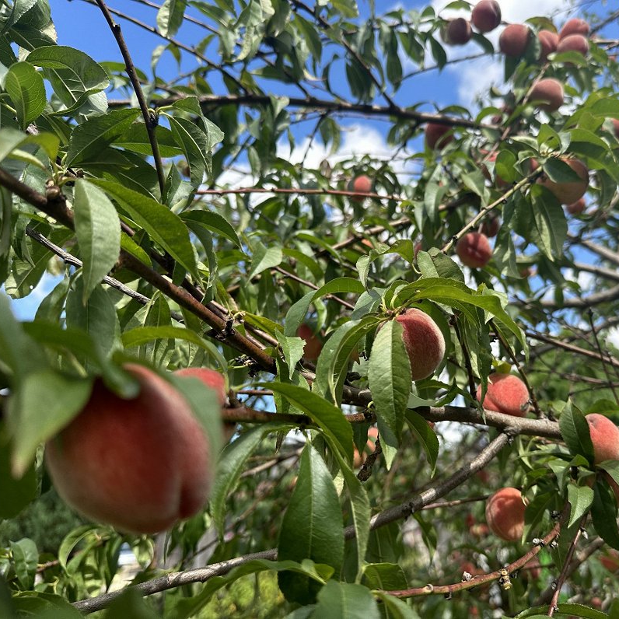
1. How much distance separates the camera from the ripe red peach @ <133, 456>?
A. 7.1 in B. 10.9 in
B. 10.9 in
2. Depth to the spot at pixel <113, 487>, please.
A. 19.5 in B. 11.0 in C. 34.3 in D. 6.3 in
B. 11.0 in
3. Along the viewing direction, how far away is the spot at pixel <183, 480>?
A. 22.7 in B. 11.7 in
B. 11.7 in
